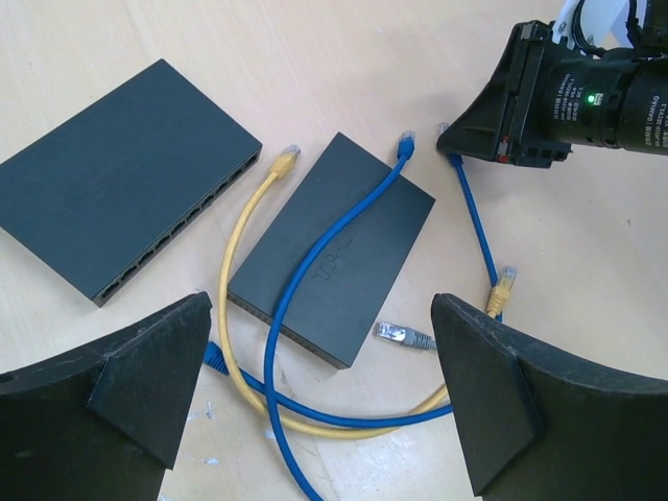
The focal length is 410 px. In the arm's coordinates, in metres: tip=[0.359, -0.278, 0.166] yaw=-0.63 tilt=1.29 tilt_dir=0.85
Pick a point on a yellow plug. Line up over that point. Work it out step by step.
Yellow plug: at (286, 161)
Spot straight below the gripper: (271, 352)
Offset right in the picture ≈ 0.004 m
Offset up in the picture ≈ 0.145 m
Picture right, in the arm's axes = (cos(yaw), sin(yaw)) = (cos(-0.63), sin(-0.63)) = (0.808, -0.589)
Picture up, in the arm's axes = (-sin(yaw), cos(yaw)) = (0.589, 0.808)
Move = offset right * picture right + offset up * picture up = 0.004 * (0.808, -0.589) + 0.145 * (0.589, 0.808) = (0.089, 0.115) m
Target = tip + move = (0.359, -0.278) + (0.089, 0.115) = (0.448, -0.163) m
Length of the move = sqrt(0.089^2 + 0.115^2) = 0.145 m
Lined up before moving (within 0.02 m)? 0.145 >= 0.02, so no
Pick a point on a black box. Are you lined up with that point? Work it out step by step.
Black box: at (100, 192)
Spot straight below the gripper: (271, 352)
Offset right in the picture ≈ -0.114 m
Offset up in the picture ≈ 0.093 m
Picture right, in the arm's axes = (cos(yaw), sin(yaw)) = (cos(-0.63), sin(-0.63)) = (0.808, -0.589)
Picture up, in the arm's axes = (-sin(yaw), cos(yaw)) = (0.589, 0.808)
Move = offset right * picture right + offset up * picture up = -0.114 * (0.808, -0.589) + 0.093 * (0.589, 0.808) = (-0.037, 0.142) m
Target = tip + move = (0.359, -0.278) + (-0.037, 0.142) = (0.322, -0.136) m
Length of the move = sqrt((-0.037)^2 + 0.142^2) = 0.147 m
Lined up (within 0.02 m)? 0.147 >= 0.02, so no
